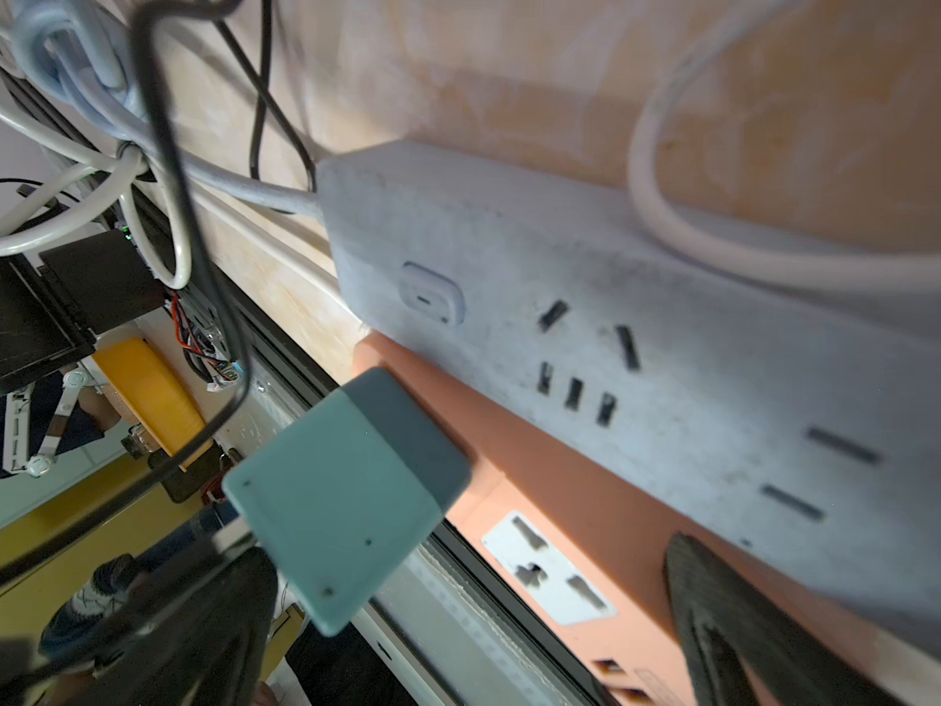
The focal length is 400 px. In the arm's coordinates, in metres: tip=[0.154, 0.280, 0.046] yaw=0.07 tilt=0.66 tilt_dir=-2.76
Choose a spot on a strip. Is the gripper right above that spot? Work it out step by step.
Strip: at (561, 488)
Spot straight below the gripper: (503, 525)
Error right in the picture ≈ 0.010 m
Error up in the picture ≈ 0.016 m
Picture right, in the arm's axes = (cos(yaw), sin(yaw)) = (cos(0.07), sin(0.07)) = (0.998, 0.070)
Picture up, in the arm's axes = (-sin(yaw), cos(yaw)) = (-0.070, 0.998)
Move = error right × picture right + error up × picture up = 0.010 × (0.998, 0.070) + 0.016 × (-0.070, 0.998) = (0.009, 0.017) m
New position = tip + move = (0.154, 0.280) + (0.009, 0.017) = (0.163, 0.297) m
Distance to move = √(0.009² + 0.017²) = 0.019 m
Lined up (within 0.02 m)? 0.019 < 0.02, so yes
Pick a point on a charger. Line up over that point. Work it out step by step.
Charger: at (347, 495)
Spot straight below the gripper: (503, 525)
Error right in the picture ≈ -0.029 m
Error up in the picture ≈ 0.016 m
Picture right, in the arm's axes = (cos(yaw), sin(yaw)) = (cos(0.07), sin(0.07)) = (0.998, 0.070)
Picture up, in the arm's axes = (-sin(yaw), cos(yaw)) = (-0.070, 0.998)
Move = error right × picture right + error up × picture up = -0.029 × (0.998, 0.070) + 0.016 × (-0.070, 0.998) = (-0.030, 0.014) m
New position = tip + move = (0.154, 0.280) + (-0.030, 0.014) = (0.124, 0.294) m
Distance to move = √((-0.030)² + 0.014²) = 0.033 m
Lined up to begin with (within 0.02 m)? 0.033 ≥ 0.02, so no
